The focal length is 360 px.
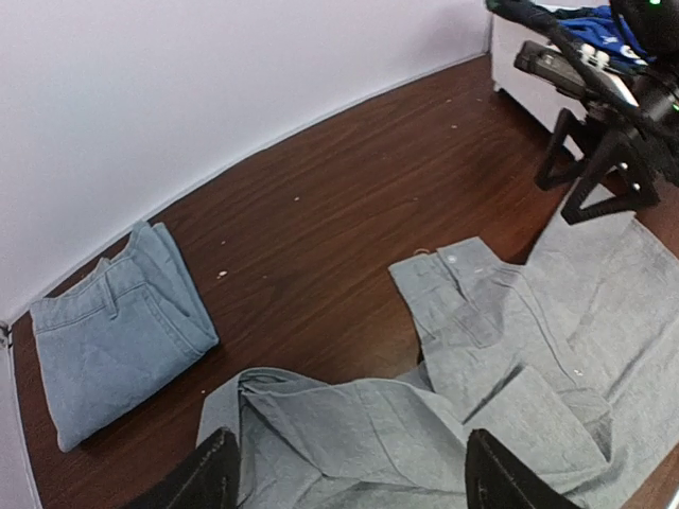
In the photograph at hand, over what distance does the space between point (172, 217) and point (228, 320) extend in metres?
0.204

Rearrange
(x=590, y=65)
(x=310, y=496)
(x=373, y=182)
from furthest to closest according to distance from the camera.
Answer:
(x=373, y=182)
(x=310, y=496)
(x=590, y=65)

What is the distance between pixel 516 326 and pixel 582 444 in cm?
12.3

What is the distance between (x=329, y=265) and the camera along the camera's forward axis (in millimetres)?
396

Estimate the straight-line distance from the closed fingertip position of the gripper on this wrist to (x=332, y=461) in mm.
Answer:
170

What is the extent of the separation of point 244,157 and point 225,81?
13.4 centimetres

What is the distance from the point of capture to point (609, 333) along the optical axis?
310mm

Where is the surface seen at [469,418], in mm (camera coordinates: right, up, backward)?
(97, -123, -258)

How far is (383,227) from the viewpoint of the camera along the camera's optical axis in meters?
0.420

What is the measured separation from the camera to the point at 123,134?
0.399 meters

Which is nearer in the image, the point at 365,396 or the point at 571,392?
the point at 365,396

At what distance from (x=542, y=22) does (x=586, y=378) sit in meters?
0.443

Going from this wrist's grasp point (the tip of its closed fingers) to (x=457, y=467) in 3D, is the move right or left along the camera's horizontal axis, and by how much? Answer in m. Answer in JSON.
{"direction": "right", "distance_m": 0.079}

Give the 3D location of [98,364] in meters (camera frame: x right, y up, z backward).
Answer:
(-0.262, -0.104, -0.301)

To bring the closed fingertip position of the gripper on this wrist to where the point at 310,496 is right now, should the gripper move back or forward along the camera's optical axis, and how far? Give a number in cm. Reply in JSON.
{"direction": "forward", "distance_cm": 15.3}

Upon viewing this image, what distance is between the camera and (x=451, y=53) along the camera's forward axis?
67.7 centimetres

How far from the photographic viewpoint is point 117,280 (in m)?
0.362

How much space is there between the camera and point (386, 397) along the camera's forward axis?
0.223 meters

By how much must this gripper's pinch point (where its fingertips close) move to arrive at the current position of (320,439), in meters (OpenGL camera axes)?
(-0.021, -0.073, -0.144)

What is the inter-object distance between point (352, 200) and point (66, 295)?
395 mm

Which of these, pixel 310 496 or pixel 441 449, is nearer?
pixel 441 449

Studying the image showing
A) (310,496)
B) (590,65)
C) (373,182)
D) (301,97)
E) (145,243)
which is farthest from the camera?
(301,97)

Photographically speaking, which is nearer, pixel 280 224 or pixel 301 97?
pixel 280 224

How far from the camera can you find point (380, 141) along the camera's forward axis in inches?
20.32

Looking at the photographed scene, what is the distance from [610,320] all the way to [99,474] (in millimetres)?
580

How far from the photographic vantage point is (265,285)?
0.389m

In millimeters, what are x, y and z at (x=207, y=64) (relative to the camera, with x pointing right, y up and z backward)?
(-194, 277, -413)
